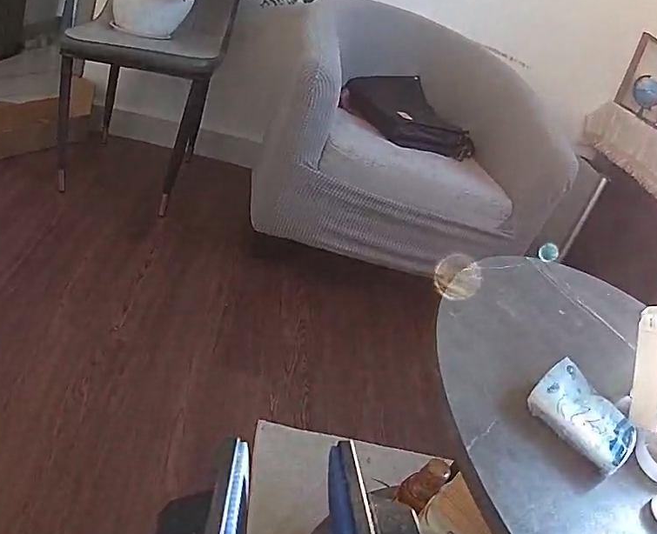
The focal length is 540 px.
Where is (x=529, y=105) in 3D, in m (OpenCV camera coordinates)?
(0.530, -0.431, 1.297)

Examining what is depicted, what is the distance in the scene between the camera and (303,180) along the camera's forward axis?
45.32 inches

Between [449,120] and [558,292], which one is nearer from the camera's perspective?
[558,292]

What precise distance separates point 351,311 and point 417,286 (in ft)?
0.946

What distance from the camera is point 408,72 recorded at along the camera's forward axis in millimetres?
1524

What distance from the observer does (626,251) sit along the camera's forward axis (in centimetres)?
164.7

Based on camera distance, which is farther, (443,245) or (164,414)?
(443,245)

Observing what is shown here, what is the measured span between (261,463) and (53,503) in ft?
1.117

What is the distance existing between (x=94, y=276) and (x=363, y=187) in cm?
61.1

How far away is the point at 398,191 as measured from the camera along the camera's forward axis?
1.168 m

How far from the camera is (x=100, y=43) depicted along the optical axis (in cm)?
111.7

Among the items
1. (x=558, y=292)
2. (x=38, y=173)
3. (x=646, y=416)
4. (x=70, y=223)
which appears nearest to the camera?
(x=646, y=416)

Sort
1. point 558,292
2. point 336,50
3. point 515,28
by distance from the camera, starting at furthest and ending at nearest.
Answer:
point 515,28
point 336,50
point 558,292

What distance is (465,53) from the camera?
4.877 feet

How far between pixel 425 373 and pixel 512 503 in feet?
3.113

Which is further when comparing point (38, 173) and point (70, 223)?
point (38, 173)

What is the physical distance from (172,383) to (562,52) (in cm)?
158.5

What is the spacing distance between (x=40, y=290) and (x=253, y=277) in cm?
49.7

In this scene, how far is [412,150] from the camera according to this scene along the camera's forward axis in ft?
4.229

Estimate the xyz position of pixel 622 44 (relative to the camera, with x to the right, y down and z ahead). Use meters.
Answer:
(1.033, -0.797, 1.555)

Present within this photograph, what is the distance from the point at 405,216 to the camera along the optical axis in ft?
3.934

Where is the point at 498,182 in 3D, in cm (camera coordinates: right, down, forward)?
(43.5, -22.2, 131.8)

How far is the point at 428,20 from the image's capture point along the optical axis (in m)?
1.504
